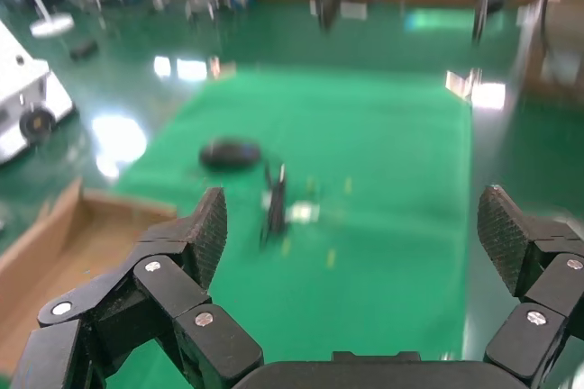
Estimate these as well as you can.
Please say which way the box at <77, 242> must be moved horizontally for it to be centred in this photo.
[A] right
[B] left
A

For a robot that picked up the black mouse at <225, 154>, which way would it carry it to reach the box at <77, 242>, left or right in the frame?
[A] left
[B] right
A

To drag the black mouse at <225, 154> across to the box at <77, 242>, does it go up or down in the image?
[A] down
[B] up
A

